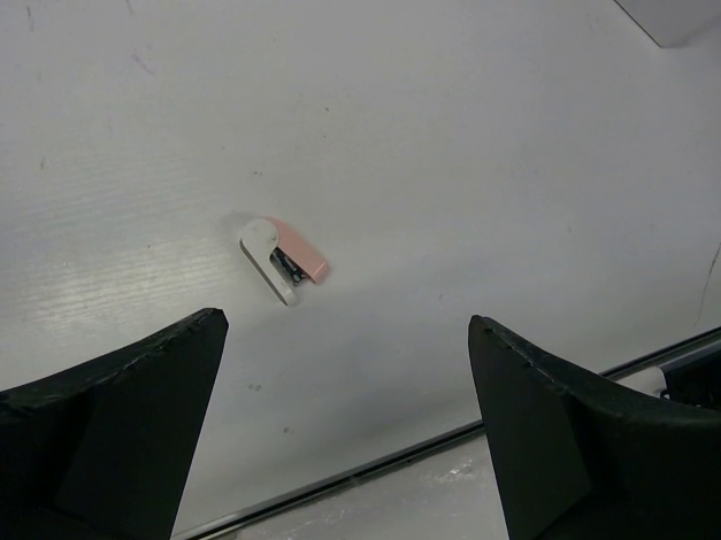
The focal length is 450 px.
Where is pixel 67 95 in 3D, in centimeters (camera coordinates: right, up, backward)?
(-20.3, 12.1, -31.1)

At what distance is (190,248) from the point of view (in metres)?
0.33

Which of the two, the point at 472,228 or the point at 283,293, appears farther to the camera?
the point at 472,228

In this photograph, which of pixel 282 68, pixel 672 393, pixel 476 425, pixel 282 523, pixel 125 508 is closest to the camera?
pixel 125 508

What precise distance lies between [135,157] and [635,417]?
0.34 meters

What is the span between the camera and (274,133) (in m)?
0.35

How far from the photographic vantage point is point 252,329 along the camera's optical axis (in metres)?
0.33

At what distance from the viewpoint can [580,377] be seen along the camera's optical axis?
9.0 cm

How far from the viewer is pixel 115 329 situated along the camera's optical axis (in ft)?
1.01

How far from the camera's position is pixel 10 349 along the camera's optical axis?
292 millimetres

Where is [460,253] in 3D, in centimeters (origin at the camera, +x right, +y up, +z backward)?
(8.5, 1.4, -38.4)

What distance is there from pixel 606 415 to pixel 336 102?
341 mm

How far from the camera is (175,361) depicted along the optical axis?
0.371 feet

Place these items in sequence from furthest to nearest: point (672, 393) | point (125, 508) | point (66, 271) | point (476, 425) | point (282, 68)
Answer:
point (672, 393), point (476, 425), point (282, 68), point (66, 271), point (125, 508)

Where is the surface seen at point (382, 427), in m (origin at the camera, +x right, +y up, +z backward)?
(0.017, -0.125, -0.356)

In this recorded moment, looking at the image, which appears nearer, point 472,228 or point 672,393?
point 472,228

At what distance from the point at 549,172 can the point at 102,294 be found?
0.38 meters

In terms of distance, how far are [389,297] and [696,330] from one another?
1.088 ft

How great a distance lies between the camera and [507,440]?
0.353ft

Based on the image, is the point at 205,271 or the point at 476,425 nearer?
the point at 205,271

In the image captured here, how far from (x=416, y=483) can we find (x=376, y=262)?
0.18 metres

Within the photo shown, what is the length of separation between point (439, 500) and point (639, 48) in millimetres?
476

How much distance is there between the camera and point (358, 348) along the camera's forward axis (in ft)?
1.17
